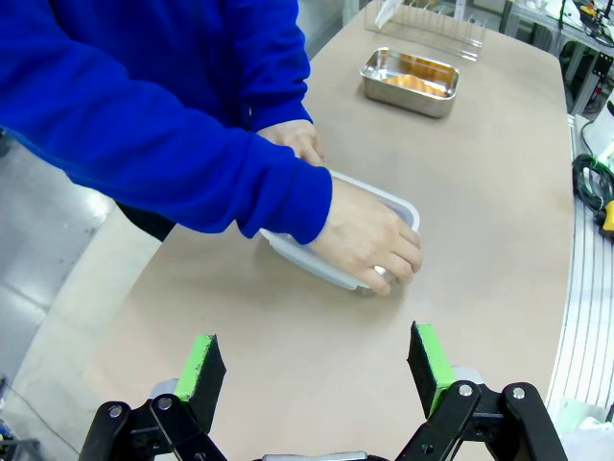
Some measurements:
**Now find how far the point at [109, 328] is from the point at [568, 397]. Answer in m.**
0.776m.

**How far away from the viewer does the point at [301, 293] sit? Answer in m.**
0.453m.

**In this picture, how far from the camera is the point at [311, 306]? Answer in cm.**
44.3cm.

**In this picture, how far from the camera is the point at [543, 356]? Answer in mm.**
377mm.

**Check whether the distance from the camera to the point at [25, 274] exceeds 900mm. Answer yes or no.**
Yes.

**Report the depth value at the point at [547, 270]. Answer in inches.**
17.3in.

